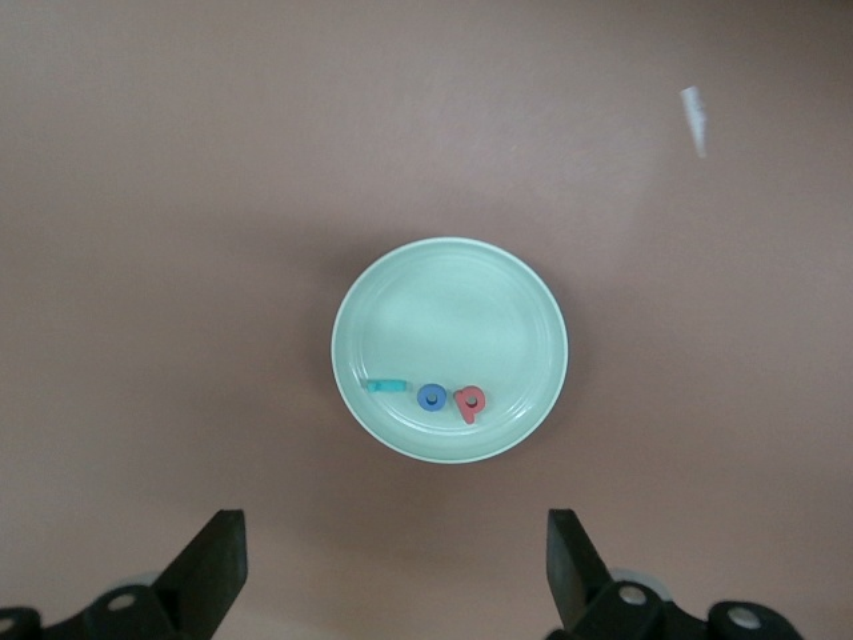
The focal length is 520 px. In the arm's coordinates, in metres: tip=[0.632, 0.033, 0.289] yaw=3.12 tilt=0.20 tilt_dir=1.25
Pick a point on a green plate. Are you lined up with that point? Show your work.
Green plate: at (448, 312)
Spot straight below the gripper: (438, 304)
Error right in the image: about 0.009 m
Error up in the image: about -0.008 m
Image right, in the arm's axes = (cos(yaw), sin(yaw)) = (cos(3.12), sin(3.12)) = (-1.000, 0.022)
Image up, in the arm's axes = (-sin(yaw), cos(yaw)) = (-0.022, -1.000)
Move = error right * image right + error up * image up = 0.009 * (-1.000, 0.022) + (-0.008) * (-0.022, -1.000) = (-0.009, 0.008) m
Goal = tip + move = (0.632, 0.033) + (-0.009, 0.008) = (0.623, 0.041) m
Length of the move = sqrt((-0.009)^2 + 0.008^2) = 0.012 m
Lined up (within 0.02 m)? 0.012 < 0.02, so yes
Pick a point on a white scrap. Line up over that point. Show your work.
White scrap: at (695, 110)
Spot straight below the gripper: (438, 304)
Error right in the image: about 0.204 m
Error up in the image: about 0.151 m
Image right, in the arm's axes = (cos(yaw), sin(yaw)) = (cos(3.12), sin(3.12)) = (-1.000, 0.022)
Image up, in the arm's axes = (-sin(yaw), cos(yaw)) = (-0.022, -1.000)
Move = error right * image right + error up * image up = 0.204 * (-1.000, 0.022) + 0.151 * (-0.022, -1.000) = (-0.207, -0.147) m
Goal = tip + move = (0.632, 0.033) + (-0.207, -0.147) = (0.425, -0.114) m
Length of the move = sqrt((-0.207)^2 + (-0.147)^2) = 0.254 m
Lined up before the move (within 0.02 m)? 0.254 >= 0.02, so no
